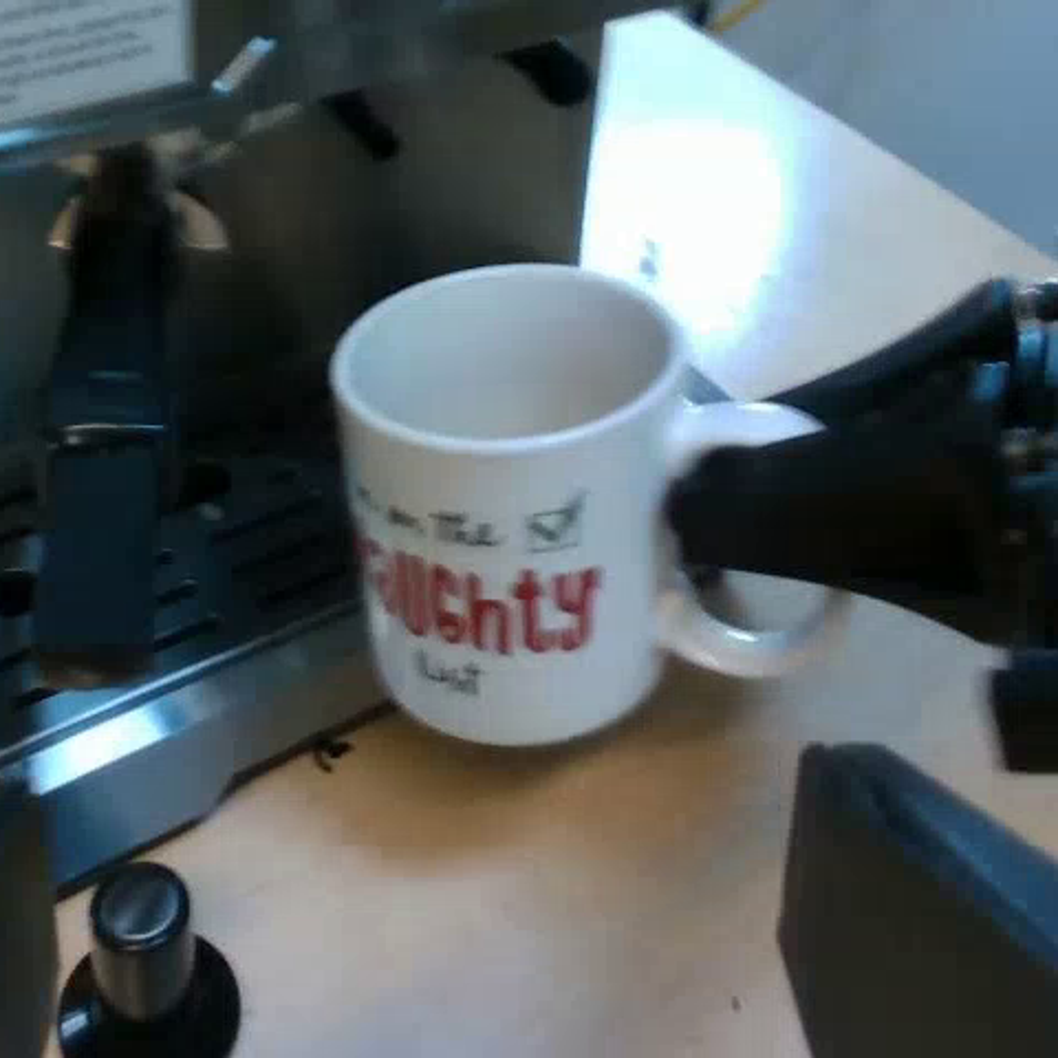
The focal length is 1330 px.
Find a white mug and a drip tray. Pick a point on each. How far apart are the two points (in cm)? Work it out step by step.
White mug: pixel (521, 638), depth ≈ 30.9 cm
Drip tray: pixel (256, 552), depth ≈ 42.3 cm
Difference in the image plane ≈ 7.4 cm
Depth difference = 42.3 − 30.9 = 11.4 cm
Straight-line distance = √(difference in the image plane² + depth difference²) = √(7.4² + 11.4²) = 13.6 cm
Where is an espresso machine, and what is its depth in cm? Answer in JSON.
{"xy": [60, 435], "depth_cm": 24.8}
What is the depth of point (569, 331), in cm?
33.5
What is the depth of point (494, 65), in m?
0.449
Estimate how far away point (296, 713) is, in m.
0.403
